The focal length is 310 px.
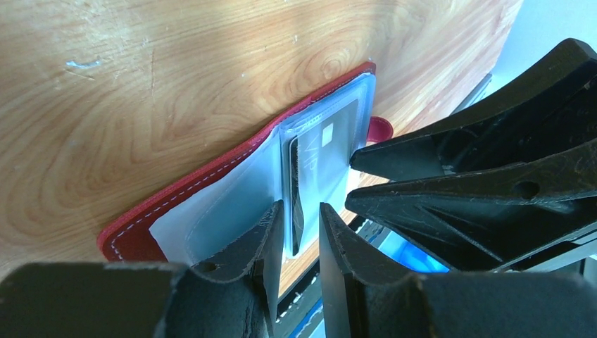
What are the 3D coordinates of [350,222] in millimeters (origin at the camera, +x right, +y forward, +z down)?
(46, 300, 49)

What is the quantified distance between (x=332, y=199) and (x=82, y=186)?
0.456 feet

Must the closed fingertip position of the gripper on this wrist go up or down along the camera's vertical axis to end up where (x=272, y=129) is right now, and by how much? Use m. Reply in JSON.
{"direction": "up", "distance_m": 0.035}

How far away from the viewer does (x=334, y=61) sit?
148mm

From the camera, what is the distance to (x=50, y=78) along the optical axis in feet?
0.213

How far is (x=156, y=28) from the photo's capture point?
7.7 cm

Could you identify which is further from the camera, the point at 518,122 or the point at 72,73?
the point at 518,122

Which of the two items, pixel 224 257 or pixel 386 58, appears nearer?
pixel 224 257

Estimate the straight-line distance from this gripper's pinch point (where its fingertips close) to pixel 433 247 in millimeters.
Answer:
74

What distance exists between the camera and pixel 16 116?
0.063 meters

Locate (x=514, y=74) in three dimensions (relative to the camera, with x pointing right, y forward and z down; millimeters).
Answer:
(436, 625, -201)

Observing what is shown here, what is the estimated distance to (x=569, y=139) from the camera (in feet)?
0.450

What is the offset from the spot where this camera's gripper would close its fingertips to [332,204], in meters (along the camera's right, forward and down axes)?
(0.020, 0.049, 0.004)

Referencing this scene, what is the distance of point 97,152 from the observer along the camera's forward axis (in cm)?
7.9

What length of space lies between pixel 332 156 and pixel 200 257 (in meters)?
0.085

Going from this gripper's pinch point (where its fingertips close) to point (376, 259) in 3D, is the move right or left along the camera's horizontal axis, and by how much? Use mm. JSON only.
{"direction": "right", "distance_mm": 21}

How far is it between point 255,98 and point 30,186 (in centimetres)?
7.2

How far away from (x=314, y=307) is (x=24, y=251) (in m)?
0.285

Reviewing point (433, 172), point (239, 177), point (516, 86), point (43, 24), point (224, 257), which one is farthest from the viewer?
point (433, 172)

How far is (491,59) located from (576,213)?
508 mm

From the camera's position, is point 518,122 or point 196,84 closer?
point 196,84

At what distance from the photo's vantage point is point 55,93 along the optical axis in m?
0.067

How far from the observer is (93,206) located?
8.5cm

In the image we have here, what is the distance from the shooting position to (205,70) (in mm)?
94

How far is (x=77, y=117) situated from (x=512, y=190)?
15.0 cm

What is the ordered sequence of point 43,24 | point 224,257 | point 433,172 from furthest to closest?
point 433,172
point 224,257
point 43,24

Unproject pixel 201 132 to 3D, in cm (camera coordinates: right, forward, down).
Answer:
(-3.5, 10.3, -1.4)
